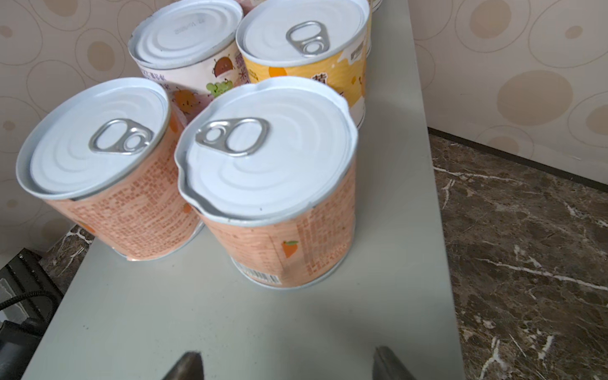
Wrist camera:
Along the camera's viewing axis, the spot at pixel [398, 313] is 12.9 centimetres out.
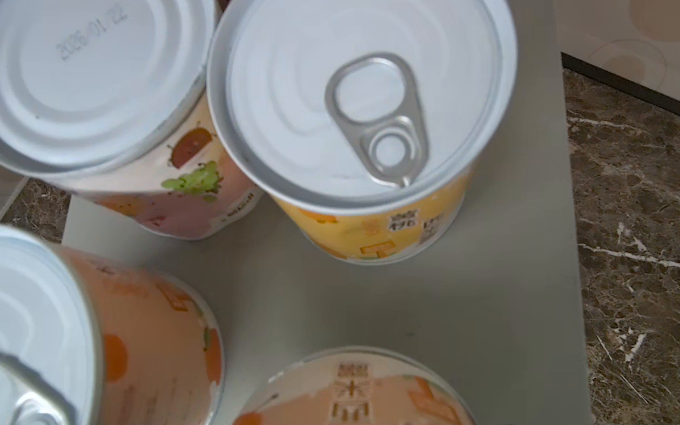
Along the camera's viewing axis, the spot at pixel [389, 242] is 11.3 centimetres out.
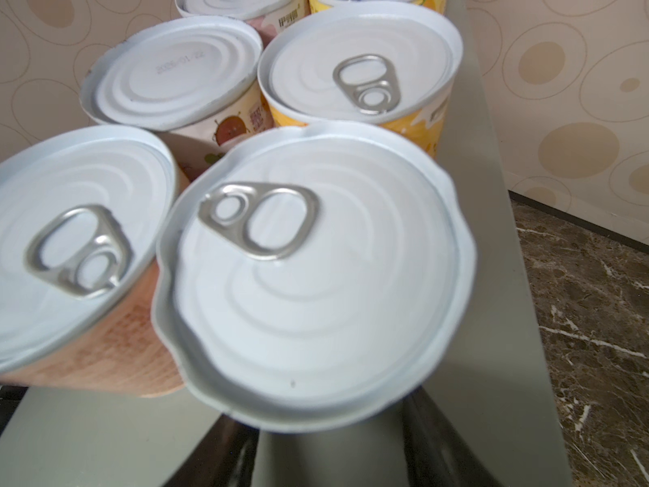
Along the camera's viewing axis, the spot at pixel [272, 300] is 6.2 centimetres out.
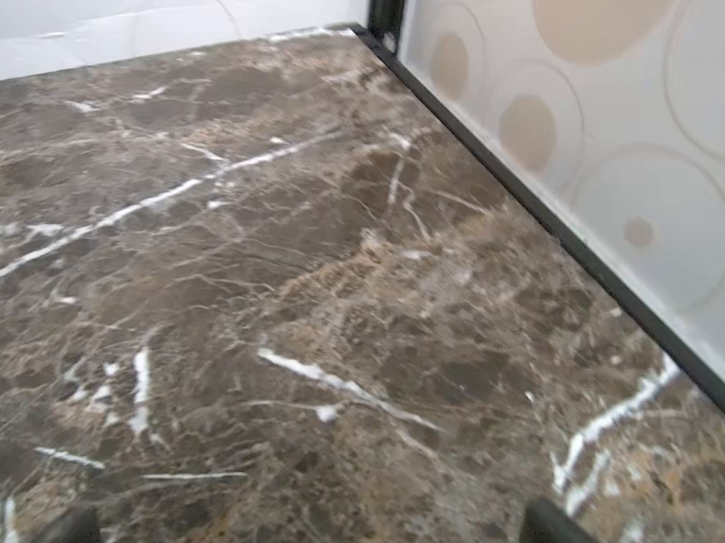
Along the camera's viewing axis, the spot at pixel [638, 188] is 30.5 centimetres out.
